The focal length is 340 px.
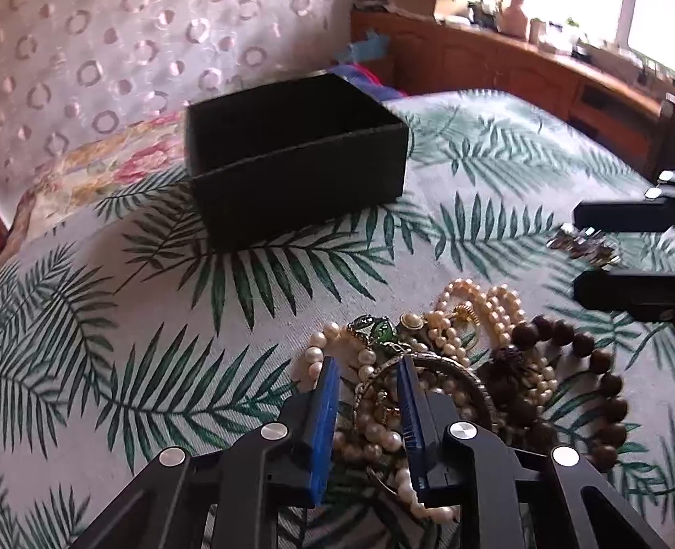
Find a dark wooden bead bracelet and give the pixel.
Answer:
(590, 348)

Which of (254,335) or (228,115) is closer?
(254,335)

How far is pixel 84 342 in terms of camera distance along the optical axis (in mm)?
160

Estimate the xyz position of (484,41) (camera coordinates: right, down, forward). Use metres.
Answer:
(0.601, -1.013, 1.097)

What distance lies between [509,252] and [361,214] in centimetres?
9.6

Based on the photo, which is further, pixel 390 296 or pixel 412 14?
pixel 412 14

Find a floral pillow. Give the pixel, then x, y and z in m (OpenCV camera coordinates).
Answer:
[111,161], at (-0.778, -0.383, 0.918)

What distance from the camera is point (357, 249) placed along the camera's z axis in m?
0.195

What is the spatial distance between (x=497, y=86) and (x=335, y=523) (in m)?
1.557

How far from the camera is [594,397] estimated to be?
12.4 cm

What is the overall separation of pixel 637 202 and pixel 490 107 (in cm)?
28.7

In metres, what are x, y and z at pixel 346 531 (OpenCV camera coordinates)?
(0.001, 0.097, 0.102)

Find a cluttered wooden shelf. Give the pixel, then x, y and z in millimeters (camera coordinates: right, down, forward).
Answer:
(534, 51), at (747, -890, 944)

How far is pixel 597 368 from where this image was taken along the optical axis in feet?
0.417

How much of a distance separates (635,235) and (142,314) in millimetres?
363

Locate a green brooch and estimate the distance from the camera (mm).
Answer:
(375, 329), 151 mm

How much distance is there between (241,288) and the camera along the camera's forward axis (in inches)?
7.10

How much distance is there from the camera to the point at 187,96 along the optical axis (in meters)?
1.625

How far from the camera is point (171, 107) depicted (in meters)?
1.617

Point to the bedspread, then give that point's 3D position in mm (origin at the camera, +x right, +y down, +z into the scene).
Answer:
[149,376], at (-96, 50, 147)

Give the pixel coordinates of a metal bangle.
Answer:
(453, 370)

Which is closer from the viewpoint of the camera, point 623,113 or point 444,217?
point 444,217

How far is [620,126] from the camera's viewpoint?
2.552 ft
